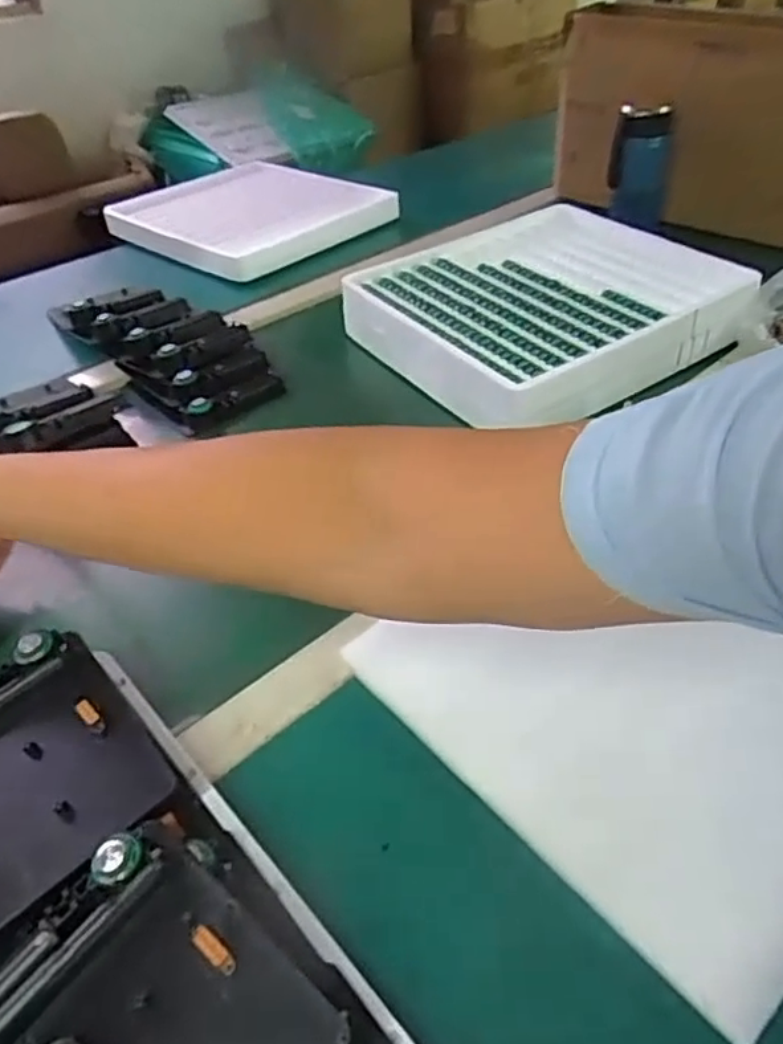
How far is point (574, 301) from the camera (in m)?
0.757
